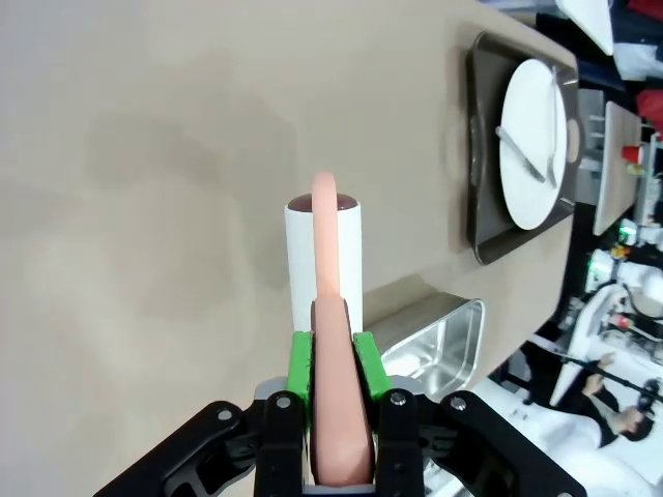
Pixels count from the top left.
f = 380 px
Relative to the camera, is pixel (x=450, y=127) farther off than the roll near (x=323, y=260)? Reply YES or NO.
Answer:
YES
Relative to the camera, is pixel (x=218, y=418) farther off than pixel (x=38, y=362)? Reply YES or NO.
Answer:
NO
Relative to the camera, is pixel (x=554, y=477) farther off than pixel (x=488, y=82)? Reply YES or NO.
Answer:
NO
